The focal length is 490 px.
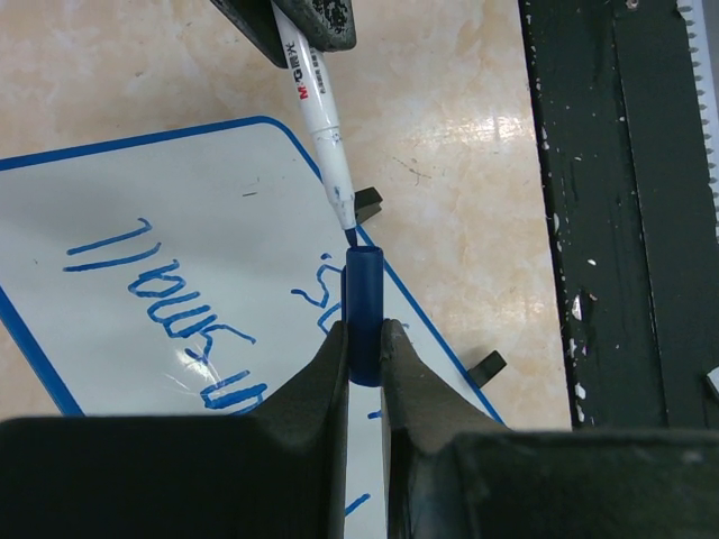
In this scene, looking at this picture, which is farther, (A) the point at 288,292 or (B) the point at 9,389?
(B) the point at 9,389

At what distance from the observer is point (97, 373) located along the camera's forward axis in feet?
0.668

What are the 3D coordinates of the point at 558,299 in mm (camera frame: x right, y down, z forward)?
(150, 22, 361)

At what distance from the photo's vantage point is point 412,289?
36.5 cm

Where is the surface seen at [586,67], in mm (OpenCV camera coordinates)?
(173, -153, 362)

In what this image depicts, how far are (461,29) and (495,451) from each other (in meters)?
0.396

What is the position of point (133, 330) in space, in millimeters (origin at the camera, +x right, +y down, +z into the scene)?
(-102, 28, 220)

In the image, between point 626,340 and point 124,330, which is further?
point 626,340

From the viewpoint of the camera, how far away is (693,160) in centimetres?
35.1

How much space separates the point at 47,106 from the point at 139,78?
0.259 feet

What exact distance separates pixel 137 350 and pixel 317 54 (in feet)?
0.506

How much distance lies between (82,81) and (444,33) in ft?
0.953

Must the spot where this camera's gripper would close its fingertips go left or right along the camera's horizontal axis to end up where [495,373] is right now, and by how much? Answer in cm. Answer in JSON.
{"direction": "right", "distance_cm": 8.9}

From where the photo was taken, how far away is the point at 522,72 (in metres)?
0.368

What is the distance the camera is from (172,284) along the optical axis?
24.2cm

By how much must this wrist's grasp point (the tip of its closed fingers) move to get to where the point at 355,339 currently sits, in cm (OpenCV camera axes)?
(-0.4, 0.1, -0.9)

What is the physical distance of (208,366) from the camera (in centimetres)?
23.2

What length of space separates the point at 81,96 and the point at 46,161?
191 millimetres

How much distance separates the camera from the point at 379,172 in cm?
37.1

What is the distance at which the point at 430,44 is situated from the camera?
373 millimetres

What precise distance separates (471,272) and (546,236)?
0.062 m

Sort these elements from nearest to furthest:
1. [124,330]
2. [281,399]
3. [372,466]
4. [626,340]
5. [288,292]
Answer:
[281,399]
[124,330]
[372,466]
[288,292]
[626,340]

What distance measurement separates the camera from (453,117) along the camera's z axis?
14.55 inches

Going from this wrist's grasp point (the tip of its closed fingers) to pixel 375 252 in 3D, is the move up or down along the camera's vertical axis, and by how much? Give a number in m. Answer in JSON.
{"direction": "up", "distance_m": 0.024}

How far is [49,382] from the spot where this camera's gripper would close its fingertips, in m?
0.135

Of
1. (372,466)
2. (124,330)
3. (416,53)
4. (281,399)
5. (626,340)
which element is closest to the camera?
(281,399)

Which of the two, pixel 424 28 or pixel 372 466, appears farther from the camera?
pixel 424 28
